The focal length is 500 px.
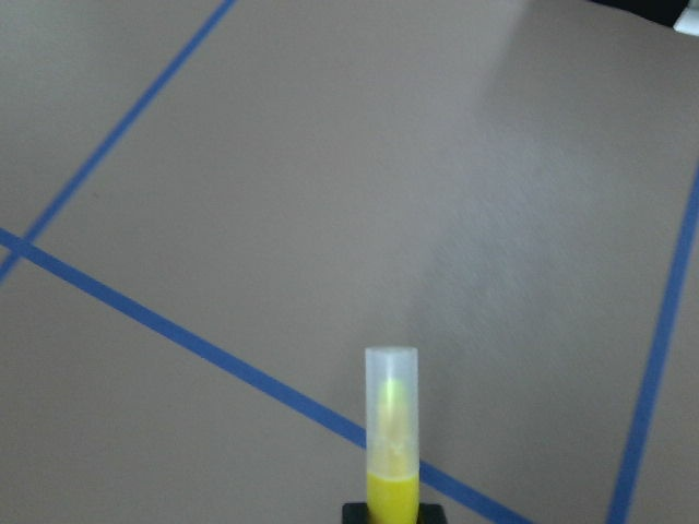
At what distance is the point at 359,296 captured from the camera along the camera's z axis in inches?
12.65

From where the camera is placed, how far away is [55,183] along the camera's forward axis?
37.0 cm

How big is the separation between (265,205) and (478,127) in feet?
0.54

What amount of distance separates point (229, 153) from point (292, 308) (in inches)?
5.23

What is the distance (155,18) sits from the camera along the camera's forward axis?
437 millimetres

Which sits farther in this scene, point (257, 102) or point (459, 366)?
point (257, 102)

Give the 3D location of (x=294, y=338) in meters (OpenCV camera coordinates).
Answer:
(-0.034, 0.049, 0.313)

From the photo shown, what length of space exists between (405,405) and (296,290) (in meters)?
0.19

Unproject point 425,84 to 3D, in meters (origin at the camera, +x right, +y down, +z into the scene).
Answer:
(0.058, -0.136, 0.388)

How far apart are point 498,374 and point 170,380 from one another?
19.7 centimetres

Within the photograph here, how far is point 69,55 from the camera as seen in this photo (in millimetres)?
425

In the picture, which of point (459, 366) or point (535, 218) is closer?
point (459, 366)

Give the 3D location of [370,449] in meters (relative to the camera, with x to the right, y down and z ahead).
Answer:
(0.006, 0.054, 0.144)

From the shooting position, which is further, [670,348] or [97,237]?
[97,237]

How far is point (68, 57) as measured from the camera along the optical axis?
42.4 centimetres

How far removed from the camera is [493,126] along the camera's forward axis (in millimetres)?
369

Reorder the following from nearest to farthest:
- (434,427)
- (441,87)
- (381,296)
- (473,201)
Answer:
(434,427) → (381,296) → (473,201) → (441,87)

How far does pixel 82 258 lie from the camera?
346 mm

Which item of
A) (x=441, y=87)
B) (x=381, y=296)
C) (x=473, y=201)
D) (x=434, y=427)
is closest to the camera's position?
(x=434, y=427)

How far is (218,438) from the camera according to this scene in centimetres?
29.2

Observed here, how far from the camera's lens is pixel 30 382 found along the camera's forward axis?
31.3cm

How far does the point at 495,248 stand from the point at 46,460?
0.30 metres

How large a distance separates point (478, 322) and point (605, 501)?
0.12 m
